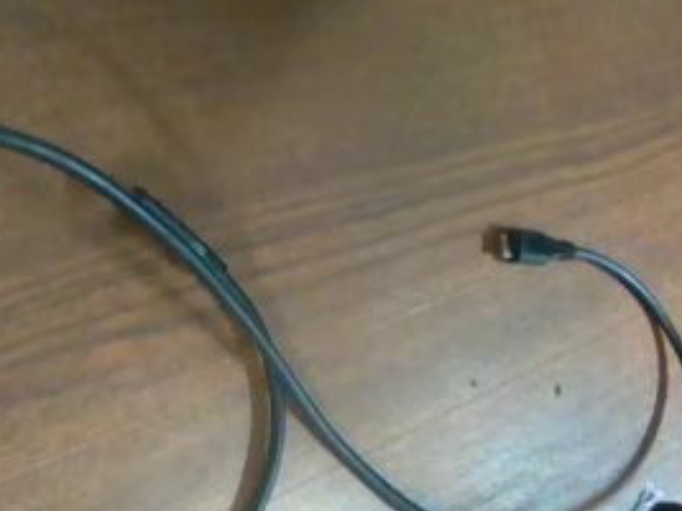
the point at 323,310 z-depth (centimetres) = 33.1
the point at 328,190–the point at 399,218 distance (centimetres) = 3.7
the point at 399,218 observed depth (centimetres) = 36.0
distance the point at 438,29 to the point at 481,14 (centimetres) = 3.1
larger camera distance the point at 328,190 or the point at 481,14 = point at 481,14
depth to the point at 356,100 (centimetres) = 35.9
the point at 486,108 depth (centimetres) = 40.1
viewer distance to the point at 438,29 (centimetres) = 39.2
